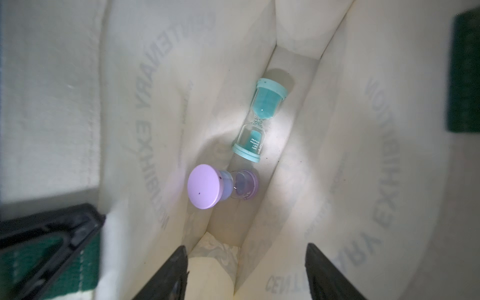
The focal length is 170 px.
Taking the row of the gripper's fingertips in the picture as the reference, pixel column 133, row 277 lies below it.
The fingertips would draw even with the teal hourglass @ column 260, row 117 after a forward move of 18 centimeters.
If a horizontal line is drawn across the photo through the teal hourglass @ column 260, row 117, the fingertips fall below it.
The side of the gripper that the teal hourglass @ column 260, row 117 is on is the right.
